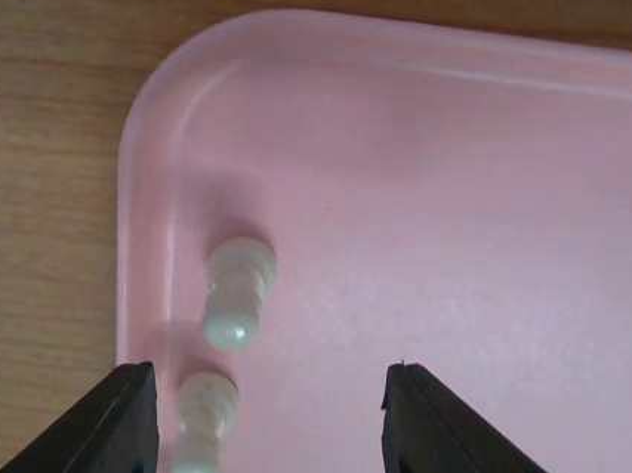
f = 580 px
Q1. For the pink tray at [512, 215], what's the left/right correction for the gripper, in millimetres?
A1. Right 52 mm

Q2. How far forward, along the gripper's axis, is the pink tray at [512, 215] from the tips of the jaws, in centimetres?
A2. ~4.1 cm

